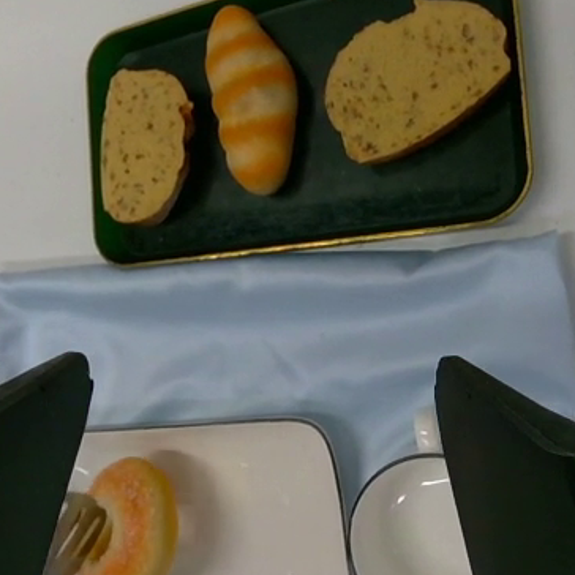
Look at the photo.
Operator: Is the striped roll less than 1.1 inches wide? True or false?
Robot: False
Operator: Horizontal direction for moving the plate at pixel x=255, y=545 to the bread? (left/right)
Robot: Left
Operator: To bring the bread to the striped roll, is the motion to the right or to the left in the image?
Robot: Right
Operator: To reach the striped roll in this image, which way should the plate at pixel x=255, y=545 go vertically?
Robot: Up
